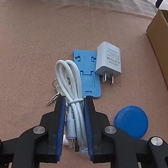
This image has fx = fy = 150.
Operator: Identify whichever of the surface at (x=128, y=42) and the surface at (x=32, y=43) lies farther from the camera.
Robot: The surface at (x=128, y=42)
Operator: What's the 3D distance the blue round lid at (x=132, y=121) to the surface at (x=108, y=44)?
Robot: About 4.5 in
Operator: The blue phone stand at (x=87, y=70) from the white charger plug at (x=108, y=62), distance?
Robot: About 1.3 in
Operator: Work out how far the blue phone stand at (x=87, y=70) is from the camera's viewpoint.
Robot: About 8.5 in
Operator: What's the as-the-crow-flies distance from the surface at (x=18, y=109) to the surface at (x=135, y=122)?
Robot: About 5.9 in
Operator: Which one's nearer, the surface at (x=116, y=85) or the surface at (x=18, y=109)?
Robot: The surface at (x=18, y=109)
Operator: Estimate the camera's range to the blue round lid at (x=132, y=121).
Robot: About 7.4 in
